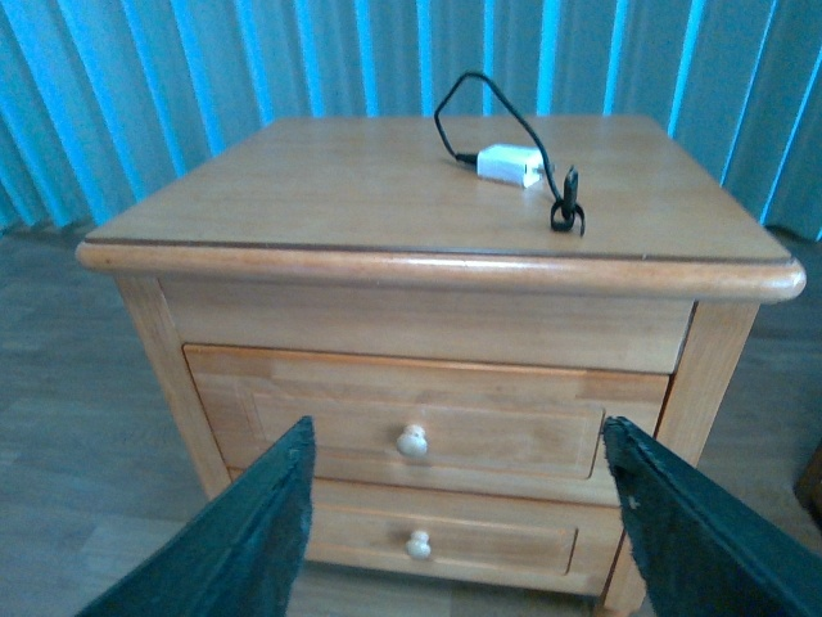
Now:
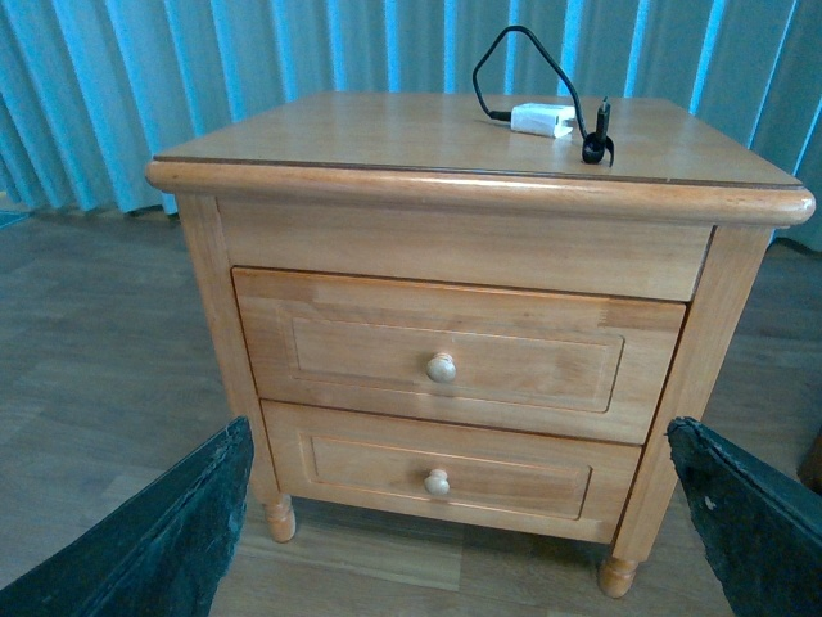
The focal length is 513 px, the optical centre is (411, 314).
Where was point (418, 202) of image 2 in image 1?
[372, 283]
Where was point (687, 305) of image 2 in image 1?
[670, 377]
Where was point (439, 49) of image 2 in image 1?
[414, 48]
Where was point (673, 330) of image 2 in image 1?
[656, 401]
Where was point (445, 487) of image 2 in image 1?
[426, 551]
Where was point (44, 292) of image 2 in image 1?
[19, 321]
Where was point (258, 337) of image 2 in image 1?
[219, 411]
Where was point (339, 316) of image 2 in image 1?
[301, 391]
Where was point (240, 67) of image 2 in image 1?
[209, 75]
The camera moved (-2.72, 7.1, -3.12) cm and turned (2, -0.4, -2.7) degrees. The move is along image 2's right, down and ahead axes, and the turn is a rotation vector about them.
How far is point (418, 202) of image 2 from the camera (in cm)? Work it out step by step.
In image 1: (372, 283)
Lens distortion: small
Without the rotation = (372, 283) rotated by (-2, 0.4, 2.7) degrees = (377, 299)
Parallax in y = 299 − 202 = 97 px
Pixels from centre = 299 − 314 = -15 px
Depth = (focal length × move down − pixels from centre × move ahead) ÷ parallax = (513 × 7.1 − (-15) × (-3.12)) ÷ 97 = (3642.3 − 46.8) ÷ 97 = 3595.5 ÷ 97 = 37.1 cm
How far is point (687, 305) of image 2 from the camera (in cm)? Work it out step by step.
In image 1: (670, 377)
Lens distortion: small
Without the rotation = (670, 377) rotated by (-2, 0.4, 2.7) degrees = (672, 408)
Parallax in y = 408 − 305 = 103 px
Pixels from centre = 408 − 314 = 94 px
Depth = (focal length × move down − pixels from centre × move ahead) ÷ parallax = (513 × 7.1 − 94 × (-3.12)) ÷ 103 = (3642.3 − (-293.28)) ÷ 103 = 3935.58 ÷ 103 = 38.2 cm
